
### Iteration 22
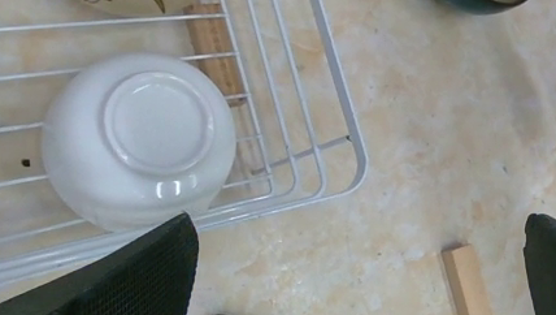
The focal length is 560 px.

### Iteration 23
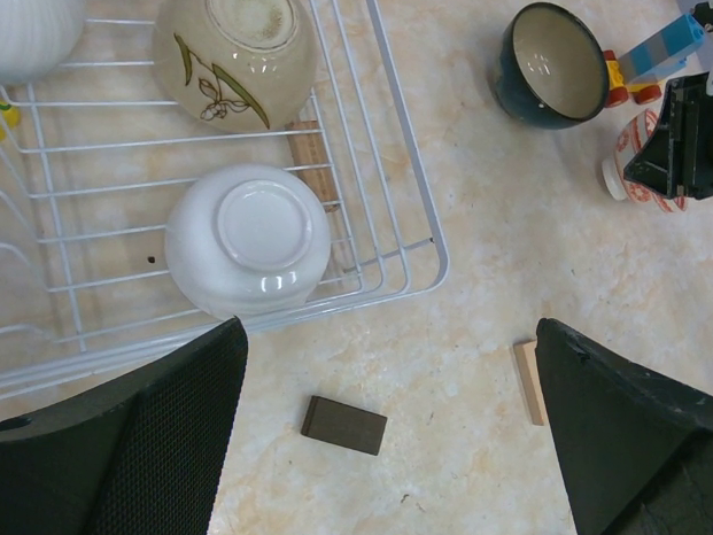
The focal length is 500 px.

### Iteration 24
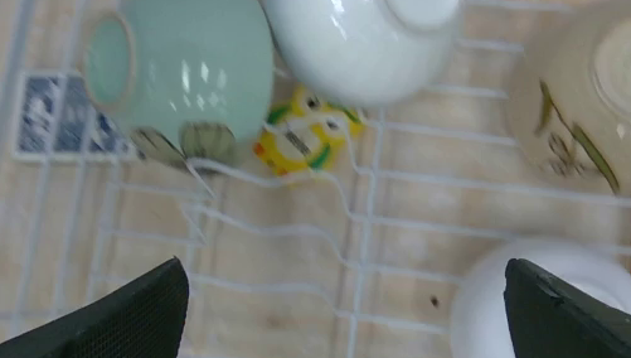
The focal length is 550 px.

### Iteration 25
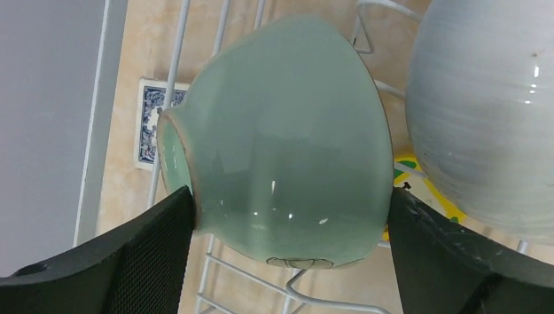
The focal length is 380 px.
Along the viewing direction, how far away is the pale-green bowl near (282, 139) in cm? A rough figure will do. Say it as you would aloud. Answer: thirteen centimetres
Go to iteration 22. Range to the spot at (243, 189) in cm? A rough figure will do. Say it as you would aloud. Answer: forty-one centimetres
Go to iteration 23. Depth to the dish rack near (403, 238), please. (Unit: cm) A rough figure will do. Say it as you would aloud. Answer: forty-four centimetres
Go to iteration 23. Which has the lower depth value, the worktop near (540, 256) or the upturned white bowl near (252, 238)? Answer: the upturned white bowl
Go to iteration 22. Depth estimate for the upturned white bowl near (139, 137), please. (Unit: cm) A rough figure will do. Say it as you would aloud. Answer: thirty-one centimetres
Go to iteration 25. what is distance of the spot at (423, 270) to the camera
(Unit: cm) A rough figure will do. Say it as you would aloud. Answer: eleven centimetres
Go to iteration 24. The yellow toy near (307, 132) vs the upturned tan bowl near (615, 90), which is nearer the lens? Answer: the upturned tan bowl
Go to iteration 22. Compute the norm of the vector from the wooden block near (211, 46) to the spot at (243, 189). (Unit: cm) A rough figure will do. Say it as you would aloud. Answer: ten centimetres
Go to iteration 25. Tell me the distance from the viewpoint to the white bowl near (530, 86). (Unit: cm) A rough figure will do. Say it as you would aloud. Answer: ten centimetres
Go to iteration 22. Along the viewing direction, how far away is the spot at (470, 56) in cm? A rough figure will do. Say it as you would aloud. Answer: fifty-three centimetres
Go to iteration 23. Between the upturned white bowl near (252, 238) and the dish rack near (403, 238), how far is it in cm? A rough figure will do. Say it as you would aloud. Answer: seventeen centimetres
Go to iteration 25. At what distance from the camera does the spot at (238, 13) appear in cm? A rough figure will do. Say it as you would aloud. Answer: twenty-six centimetres
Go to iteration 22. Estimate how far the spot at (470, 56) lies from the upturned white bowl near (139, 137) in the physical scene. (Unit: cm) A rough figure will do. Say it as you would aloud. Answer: thirty-five centimetres
